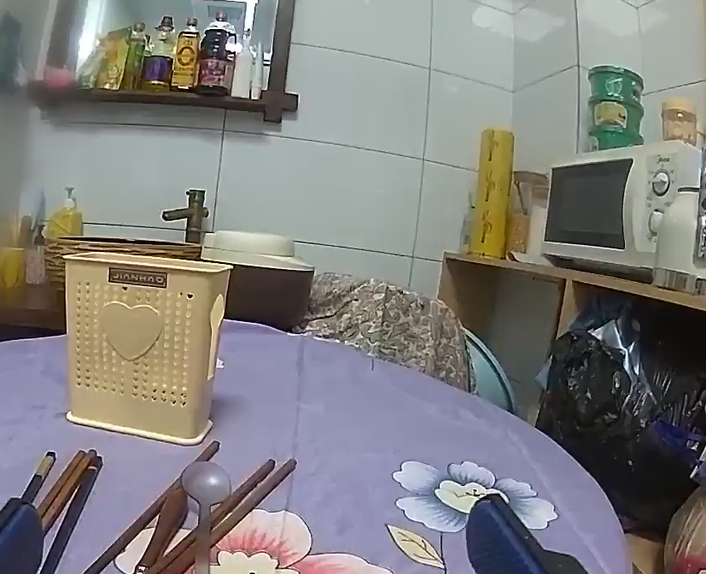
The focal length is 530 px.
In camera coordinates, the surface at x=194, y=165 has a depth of 141.8 cm.
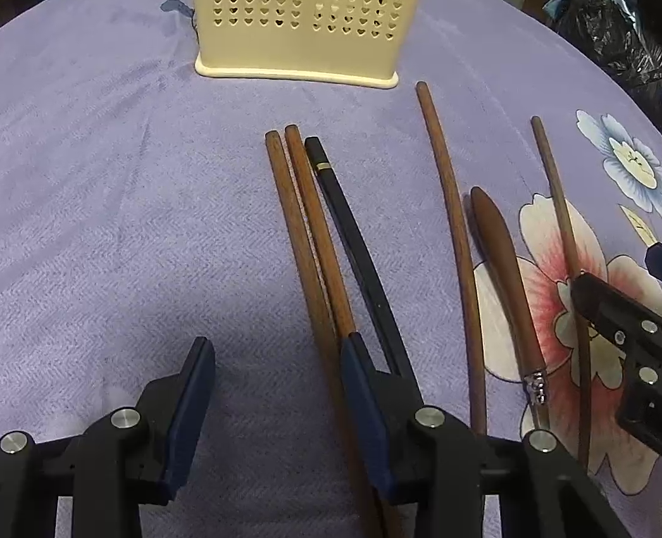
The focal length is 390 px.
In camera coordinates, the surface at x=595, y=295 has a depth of 13.5 cm.
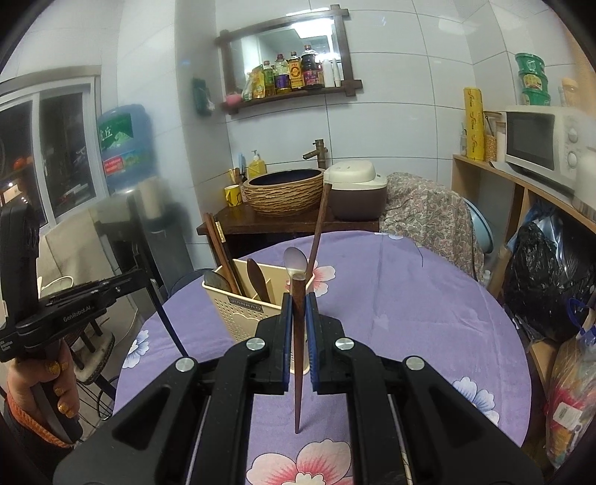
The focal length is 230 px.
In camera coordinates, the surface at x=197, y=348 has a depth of 36.5 cm.
